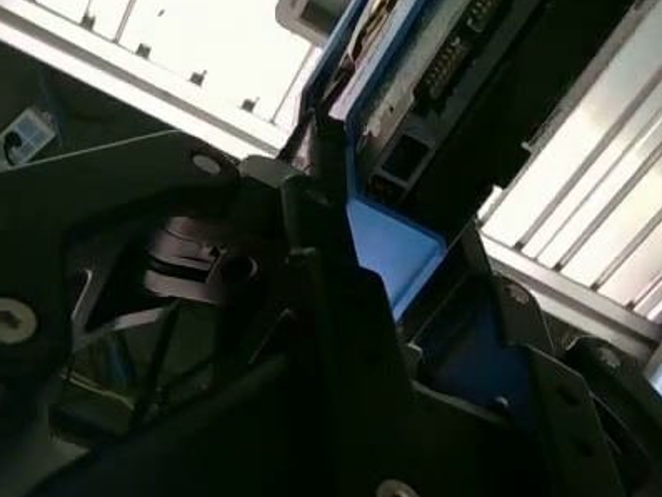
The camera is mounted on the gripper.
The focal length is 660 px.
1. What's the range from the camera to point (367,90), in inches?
The depth is 5.9 inches.
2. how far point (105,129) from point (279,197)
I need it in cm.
Around 132.8 centimeters.
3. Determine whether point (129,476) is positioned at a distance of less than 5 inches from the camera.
yep
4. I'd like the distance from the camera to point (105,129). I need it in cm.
Roughly 134.2 centimeters from the viewpoint.
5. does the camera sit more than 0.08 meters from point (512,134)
yep
